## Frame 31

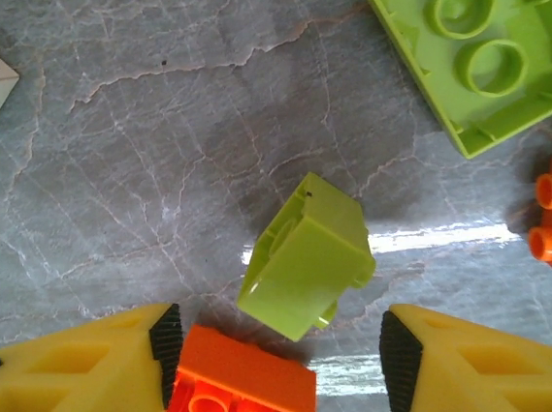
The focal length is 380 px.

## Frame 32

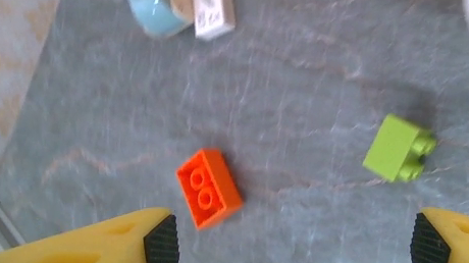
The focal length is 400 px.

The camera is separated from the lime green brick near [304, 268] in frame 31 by 4 inches.
